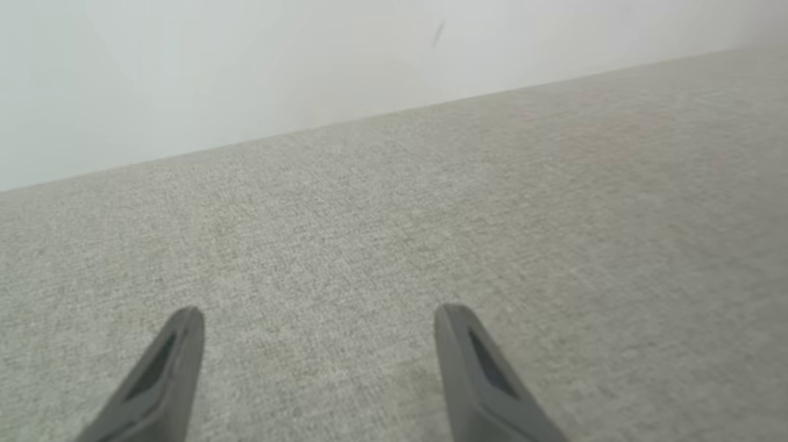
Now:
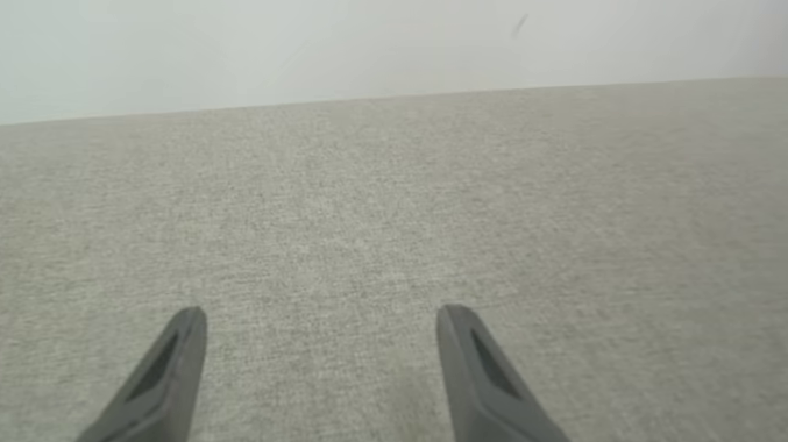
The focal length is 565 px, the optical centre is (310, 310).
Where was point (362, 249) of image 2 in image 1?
[292, 339]
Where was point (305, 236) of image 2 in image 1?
[219, 331]
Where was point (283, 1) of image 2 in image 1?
[183, 38]
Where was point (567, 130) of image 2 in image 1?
[510, 145]
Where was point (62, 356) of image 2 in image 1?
out of view
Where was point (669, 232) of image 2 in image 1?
[657, 259]
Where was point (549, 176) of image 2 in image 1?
[502, 205]
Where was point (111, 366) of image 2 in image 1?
out of view
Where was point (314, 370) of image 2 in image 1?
out of view
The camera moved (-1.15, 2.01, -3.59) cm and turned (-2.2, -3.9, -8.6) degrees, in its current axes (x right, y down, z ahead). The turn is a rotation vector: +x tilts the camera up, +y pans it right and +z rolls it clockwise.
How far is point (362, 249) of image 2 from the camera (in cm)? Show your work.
Same point in image 1: (292, 339)
Lens distortion: small
Without the rotation = (292, 339) rotated by (2.2, 3.9, 8.6) degrees = (328, 317)
Shift in y = 317 - 249 = 68 px
Pixels from centre = 317 - 310 = 7 px
Depth = (focal length * move down - pixels from centre * move ahead) / shift = (565 * 2.01 - 7 * (-3.59)) / 68 = (1135.65 - (-25.13)) / 68 = 1160.78 / 68 = 17.1 cm
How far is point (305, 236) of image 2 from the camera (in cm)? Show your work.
Same point in image 1: (219, 331)
Lens distortion: small
Without the rotation = (219, 331) rotated by (2.2, 3.9, 8.6) degrees = (257, 298)
Shift in y = 298 - 236 = 62 px
Pixels from centre = 298 - 310 = -12 px
Depth = (focal length * move down - pixels from centre * move ahead) / shift = (565 * 2.01 - (-12) * (-3.59)) / 62 = (1135.65 - 43.08) / 62 = 1092.57 / 62 = 17.6 cm
